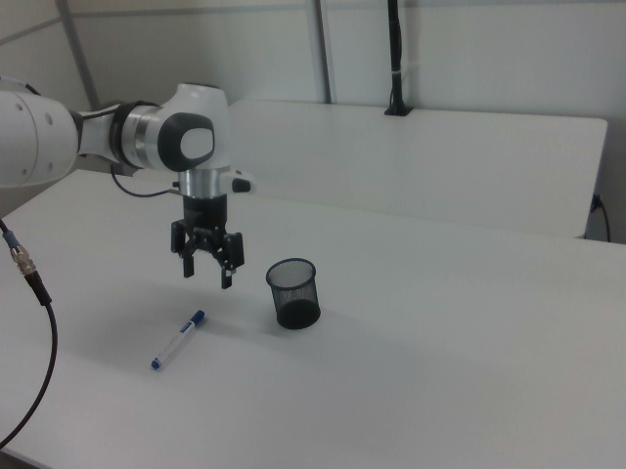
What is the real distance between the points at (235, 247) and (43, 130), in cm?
40.7
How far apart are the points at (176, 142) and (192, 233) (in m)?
0.223
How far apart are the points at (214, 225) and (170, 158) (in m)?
0.170
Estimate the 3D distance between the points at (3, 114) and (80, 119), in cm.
22.5
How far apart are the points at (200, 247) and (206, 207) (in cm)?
9.0
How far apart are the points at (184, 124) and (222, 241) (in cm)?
24.0
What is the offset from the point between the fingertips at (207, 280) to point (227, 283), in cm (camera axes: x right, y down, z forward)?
4.0, 0.2, -3.4
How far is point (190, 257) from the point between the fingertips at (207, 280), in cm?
5.5
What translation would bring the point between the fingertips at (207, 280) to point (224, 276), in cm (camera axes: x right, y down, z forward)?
3.6, -1.2, -4.1
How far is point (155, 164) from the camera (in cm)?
89.0
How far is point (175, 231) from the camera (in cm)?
106.8
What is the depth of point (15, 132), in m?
0.642
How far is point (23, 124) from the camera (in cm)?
65.2
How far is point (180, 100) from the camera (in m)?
0.909
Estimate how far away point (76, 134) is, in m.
0.720
